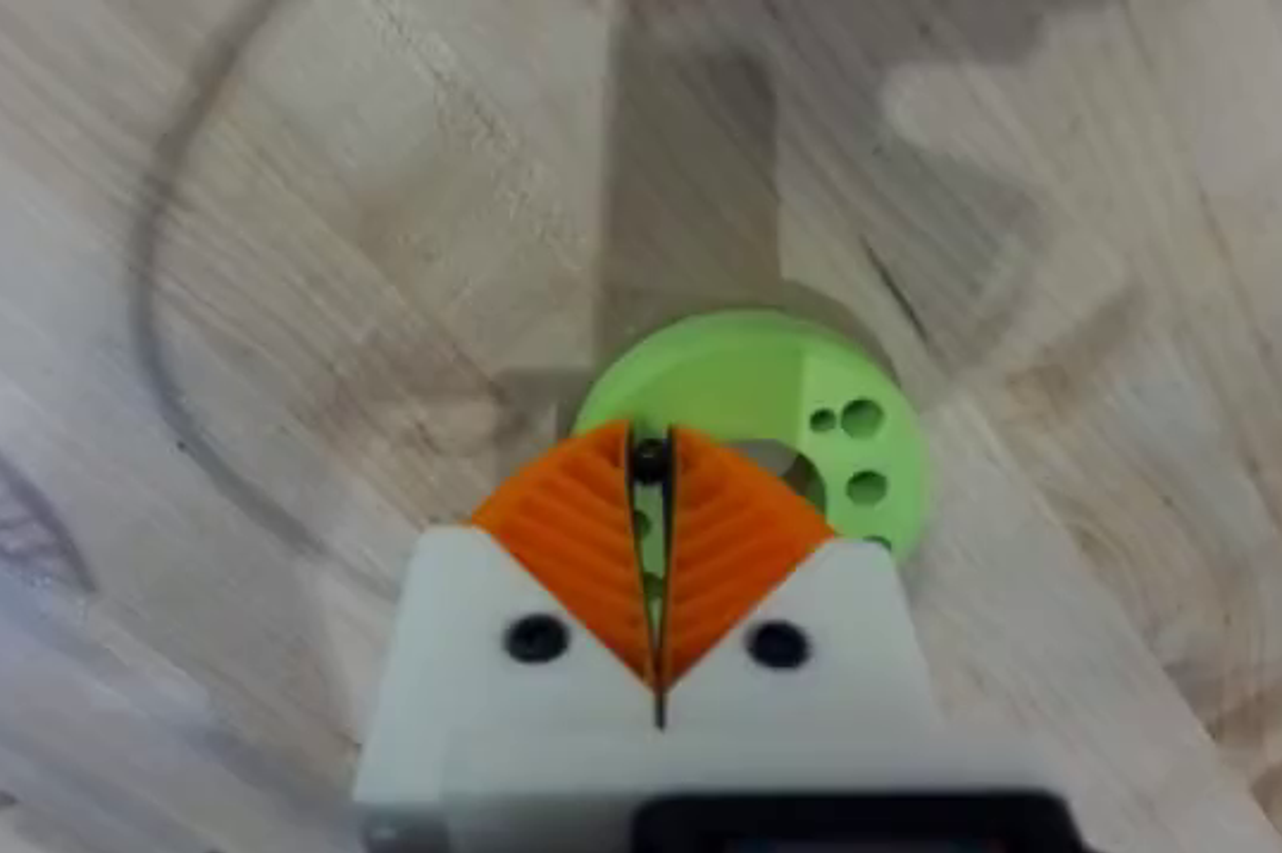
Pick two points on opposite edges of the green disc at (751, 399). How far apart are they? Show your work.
True size ≈ 7.5 cm
Edges: (631, 352), (926, 468)
Size in the image = √((926 − 631)² + (468 − 352)²) = 317 px
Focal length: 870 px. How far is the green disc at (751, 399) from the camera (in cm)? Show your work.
Depth = focal length × true size / size in the image = 870 × 7.5 / 317 = 20.6 cm
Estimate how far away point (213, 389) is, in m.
0.218
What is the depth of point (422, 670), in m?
0.134
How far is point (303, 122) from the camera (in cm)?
18.9
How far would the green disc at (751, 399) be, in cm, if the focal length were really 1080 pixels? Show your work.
Depth = focal length × true size / size in the image = 1080 × 7.5 / 317 = 25.6 cm
